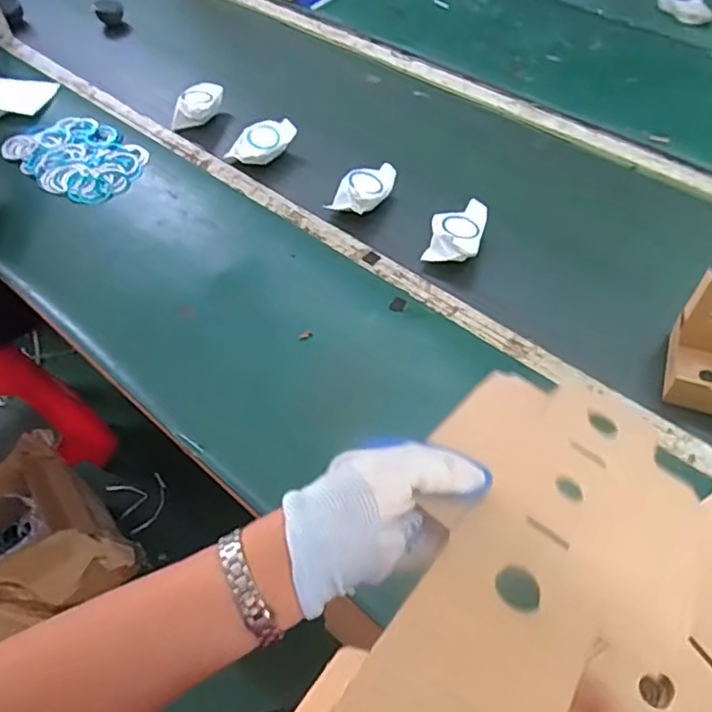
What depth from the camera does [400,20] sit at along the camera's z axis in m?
1.327

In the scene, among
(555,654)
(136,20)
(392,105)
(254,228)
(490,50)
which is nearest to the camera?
(555,654)

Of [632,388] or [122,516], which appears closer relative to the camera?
[632,388]

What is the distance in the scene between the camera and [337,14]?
1.345 metres

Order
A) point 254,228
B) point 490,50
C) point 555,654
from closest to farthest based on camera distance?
point 555,654
point 254,228
point 490,50

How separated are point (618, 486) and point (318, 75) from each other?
99.6cm

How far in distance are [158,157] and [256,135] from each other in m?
0.187

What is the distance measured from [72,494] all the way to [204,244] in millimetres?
639

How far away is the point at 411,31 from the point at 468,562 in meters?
1.245

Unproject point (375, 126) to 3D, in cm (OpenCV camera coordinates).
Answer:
(3.4, -40.4, 107.9)

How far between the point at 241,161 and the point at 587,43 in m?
0.729

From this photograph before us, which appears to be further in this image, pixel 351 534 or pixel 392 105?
pixel 392 105

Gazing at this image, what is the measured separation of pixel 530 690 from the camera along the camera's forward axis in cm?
29.6

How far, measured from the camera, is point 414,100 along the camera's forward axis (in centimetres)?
112.4

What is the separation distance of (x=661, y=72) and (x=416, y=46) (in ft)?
1.553

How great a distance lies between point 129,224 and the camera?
3.131 ft

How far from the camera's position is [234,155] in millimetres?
1022

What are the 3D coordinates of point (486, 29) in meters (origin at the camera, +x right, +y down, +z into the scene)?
(0.274, -0.685, 1.288)

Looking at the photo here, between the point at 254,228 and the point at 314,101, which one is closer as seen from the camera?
the point at 254,228

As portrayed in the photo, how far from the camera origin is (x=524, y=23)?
50.45 inches

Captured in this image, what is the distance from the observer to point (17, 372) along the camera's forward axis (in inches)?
50.73

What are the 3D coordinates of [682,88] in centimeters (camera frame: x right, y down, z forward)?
(56.9, -46.7, 106.8)

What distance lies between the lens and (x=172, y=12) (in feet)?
4.644
